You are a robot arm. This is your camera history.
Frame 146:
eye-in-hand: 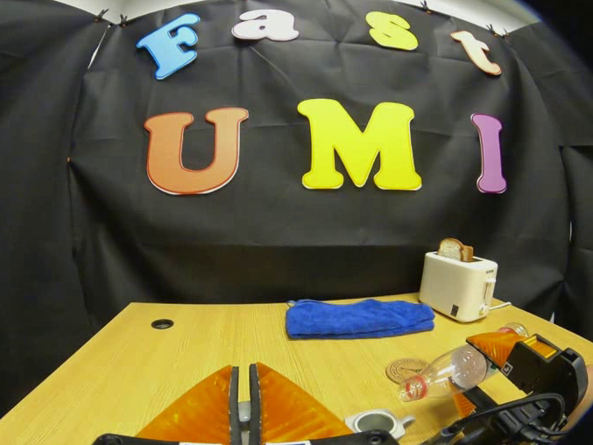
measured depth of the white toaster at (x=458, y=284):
57 cm
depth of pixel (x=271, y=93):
74 cm
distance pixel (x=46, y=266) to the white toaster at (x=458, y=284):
104 cm
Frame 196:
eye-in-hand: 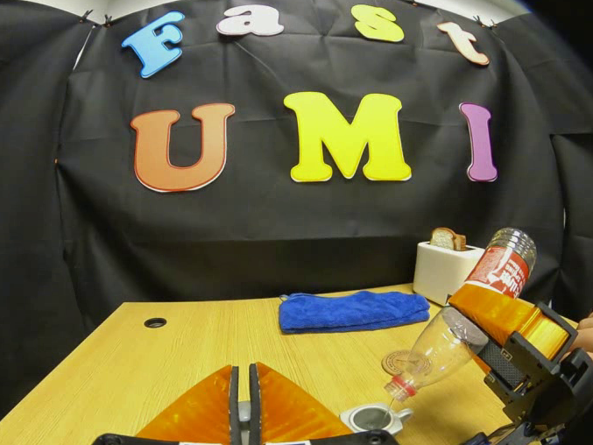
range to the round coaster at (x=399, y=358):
40 cm
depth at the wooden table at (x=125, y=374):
31 cm
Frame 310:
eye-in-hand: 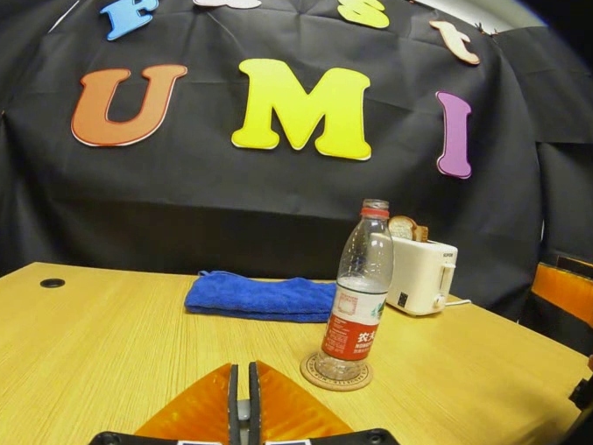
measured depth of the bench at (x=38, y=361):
16 cm
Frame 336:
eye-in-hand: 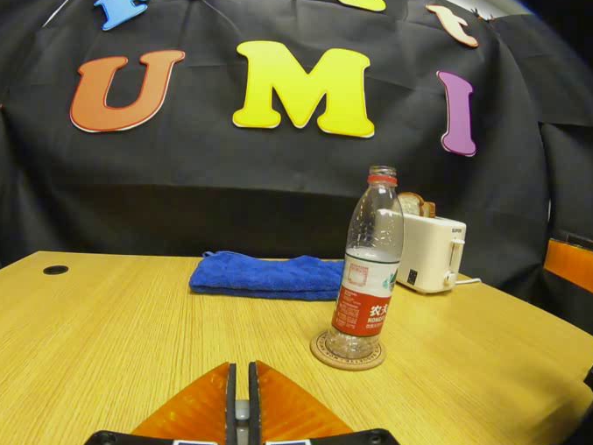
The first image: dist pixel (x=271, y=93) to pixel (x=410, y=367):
82 cm
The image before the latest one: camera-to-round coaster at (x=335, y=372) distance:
26 cm
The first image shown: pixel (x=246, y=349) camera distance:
46 cm
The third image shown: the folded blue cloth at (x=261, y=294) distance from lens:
44 cm
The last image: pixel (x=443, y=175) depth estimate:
69 cm
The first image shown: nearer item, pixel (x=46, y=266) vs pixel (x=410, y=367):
pixel (x=410, y=367)
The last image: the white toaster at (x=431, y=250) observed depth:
46 cm
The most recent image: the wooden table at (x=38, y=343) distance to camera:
17 cm
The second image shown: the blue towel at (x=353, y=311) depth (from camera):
55 cm
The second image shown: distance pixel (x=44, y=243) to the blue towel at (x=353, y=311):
81 cm
